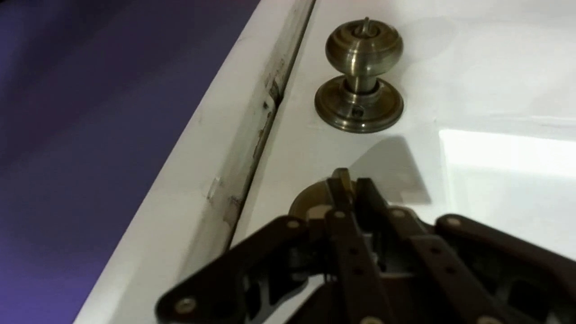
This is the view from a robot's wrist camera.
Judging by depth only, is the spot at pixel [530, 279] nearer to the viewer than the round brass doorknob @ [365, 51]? yes
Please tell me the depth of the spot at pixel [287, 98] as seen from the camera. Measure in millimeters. Looks like 266 millimeters.
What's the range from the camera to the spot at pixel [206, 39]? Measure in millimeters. Depth: 329 millimeters.
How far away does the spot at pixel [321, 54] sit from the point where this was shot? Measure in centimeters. Somewhere near 30.7 centimeters.
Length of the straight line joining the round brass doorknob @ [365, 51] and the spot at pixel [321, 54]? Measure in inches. I'd say 4.1 inches.
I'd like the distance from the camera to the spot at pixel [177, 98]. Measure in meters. Maybe 0.271 meters.
